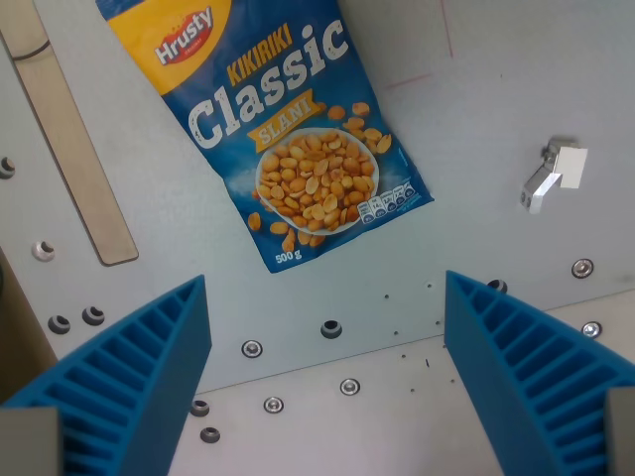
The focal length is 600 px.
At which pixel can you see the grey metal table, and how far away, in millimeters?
[475, 198], 469 millimeters

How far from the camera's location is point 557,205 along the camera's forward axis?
47.2 centimetres

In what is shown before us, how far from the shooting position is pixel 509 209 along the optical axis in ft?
1.550

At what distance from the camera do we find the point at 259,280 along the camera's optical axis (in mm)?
493

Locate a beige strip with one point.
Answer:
[68,149]

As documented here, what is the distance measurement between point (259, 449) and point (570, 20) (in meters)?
0.435

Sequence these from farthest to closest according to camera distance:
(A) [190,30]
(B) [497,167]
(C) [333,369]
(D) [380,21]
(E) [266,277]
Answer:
1. (C) [333,369]
2. (E) [266,277]
3. (B) [497,167]
4. (D) [380,21]
5. (A) [190,30]

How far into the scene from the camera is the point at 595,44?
0.424 m

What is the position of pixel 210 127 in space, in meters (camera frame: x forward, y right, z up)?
(0.411, -0.074, 0.085)

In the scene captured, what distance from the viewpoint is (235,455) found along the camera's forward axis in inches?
22.11

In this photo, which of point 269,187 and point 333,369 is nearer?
point 269,187

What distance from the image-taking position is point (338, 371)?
1.734 ft

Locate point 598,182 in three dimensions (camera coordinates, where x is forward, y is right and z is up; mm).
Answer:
(465, 214, 53)

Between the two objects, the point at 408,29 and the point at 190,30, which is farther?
the point at 408,29

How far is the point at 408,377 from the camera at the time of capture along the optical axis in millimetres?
532

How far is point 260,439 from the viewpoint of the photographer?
0.555m

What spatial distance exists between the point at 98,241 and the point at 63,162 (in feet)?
0.217

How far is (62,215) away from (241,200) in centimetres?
14.3

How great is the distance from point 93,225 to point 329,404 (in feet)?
0.829
